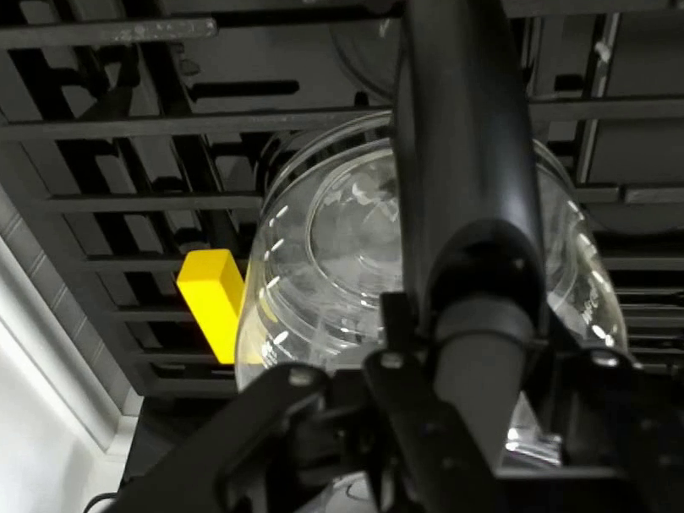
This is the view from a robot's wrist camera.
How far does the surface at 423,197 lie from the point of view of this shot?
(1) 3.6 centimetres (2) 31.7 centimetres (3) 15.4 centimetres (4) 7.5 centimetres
(3) 15.4 centimetres
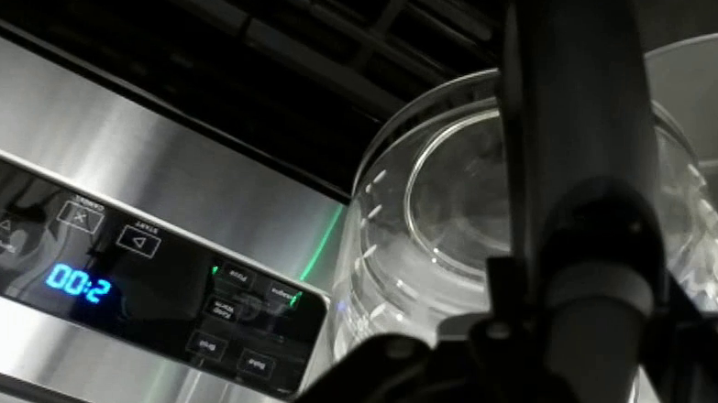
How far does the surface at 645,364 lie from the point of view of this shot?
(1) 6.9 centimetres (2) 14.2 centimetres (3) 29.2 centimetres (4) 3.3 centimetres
(2) 14.2 centimetres
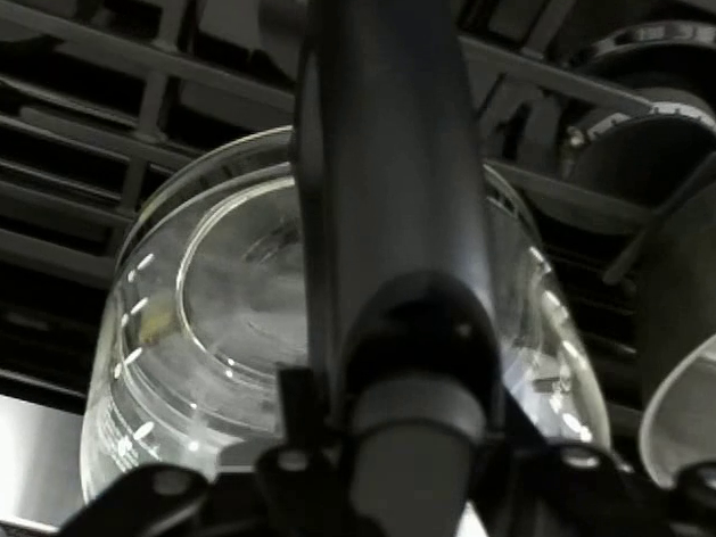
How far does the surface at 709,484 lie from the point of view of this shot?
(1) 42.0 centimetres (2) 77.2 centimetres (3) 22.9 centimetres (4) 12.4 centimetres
(4) 12.4 centimetres
